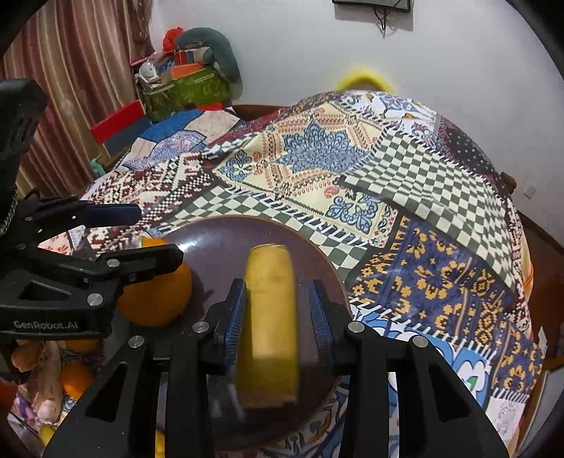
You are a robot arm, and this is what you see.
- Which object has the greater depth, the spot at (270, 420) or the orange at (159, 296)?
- the orange at (159, 296)
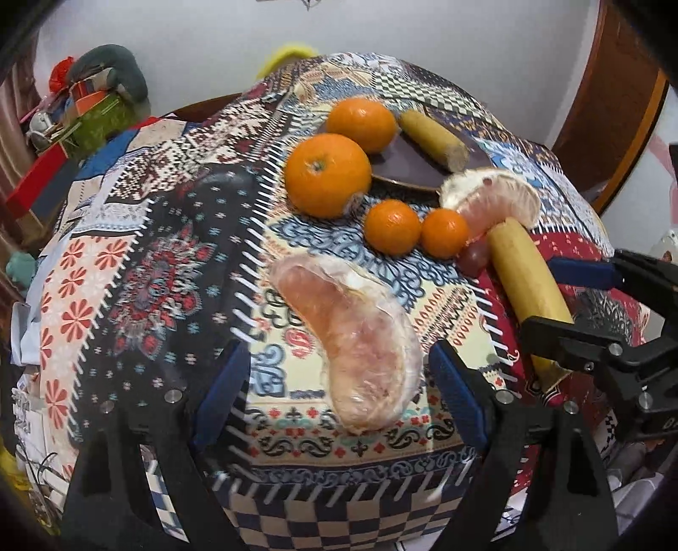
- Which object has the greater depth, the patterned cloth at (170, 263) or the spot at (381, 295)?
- the patterned cloth at (170, 263)
